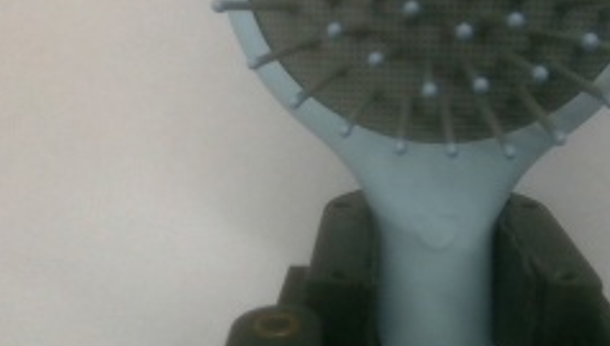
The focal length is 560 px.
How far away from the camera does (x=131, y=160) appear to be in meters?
0.173

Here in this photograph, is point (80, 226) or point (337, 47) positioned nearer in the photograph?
point (337, 47)

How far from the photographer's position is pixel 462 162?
3.26 inches

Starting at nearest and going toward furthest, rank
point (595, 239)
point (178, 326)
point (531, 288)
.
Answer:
point (531, 288)
point (595, 239)
point (178, 326)

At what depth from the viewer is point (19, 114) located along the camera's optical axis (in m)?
0.184

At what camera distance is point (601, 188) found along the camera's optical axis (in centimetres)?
14.2

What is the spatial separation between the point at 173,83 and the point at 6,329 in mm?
86

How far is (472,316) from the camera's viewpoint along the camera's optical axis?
0.282 ft

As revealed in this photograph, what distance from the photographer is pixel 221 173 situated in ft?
0.548

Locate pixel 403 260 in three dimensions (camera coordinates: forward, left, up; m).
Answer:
(0.087, -0.016, -0.014)

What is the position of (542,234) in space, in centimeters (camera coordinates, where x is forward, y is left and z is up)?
(8.0, -3.6, -0.9)

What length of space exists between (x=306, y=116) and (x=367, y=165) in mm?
12

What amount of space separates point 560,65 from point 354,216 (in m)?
0.039

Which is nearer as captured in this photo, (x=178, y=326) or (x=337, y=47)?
(x=337, y=47)

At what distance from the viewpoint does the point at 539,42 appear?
0.076 m

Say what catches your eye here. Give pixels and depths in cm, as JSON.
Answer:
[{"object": "hairbrush", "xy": [442, 80], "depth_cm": 8.0}]

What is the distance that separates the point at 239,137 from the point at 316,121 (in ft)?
0.275

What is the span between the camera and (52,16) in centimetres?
19.0
